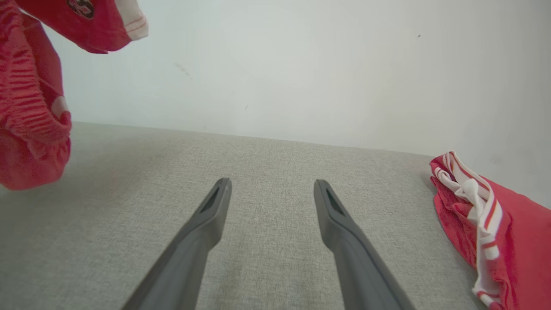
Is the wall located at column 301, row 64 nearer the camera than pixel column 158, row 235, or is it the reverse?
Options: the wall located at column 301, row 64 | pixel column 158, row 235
pixel column 158, row 235
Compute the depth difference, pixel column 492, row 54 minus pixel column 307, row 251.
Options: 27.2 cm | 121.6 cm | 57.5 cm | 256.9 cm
27.2 cm
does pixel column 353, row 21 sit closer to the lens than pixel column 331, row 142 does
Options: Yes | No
Yes
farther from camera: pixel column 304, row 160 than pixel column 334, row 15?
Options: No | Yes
No
